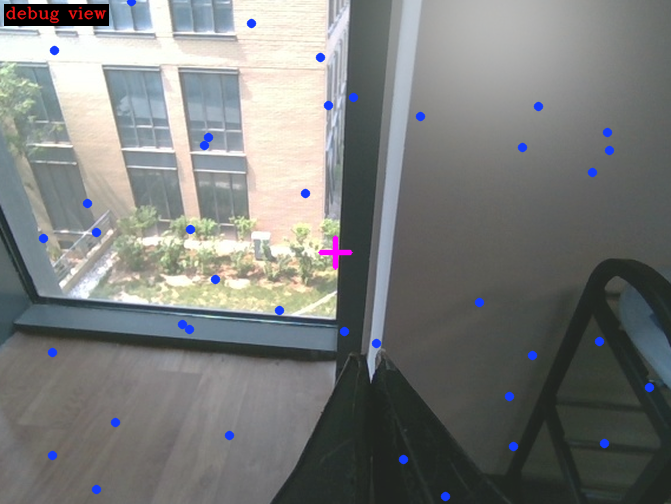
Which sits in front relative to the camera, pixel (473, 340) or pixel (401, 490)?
pixel (401, 490)
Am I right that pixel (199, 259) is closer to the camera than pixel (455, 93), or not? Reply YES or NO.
NO
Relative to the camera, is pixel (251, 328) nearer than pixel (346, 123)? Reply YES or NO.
NO
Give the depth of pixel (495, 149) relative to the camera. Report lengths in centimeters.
44.2
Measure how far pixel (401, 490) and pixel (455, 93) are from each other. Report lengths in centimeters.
40.1
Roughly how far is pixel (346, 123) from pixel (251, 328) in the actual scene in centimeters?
64.4
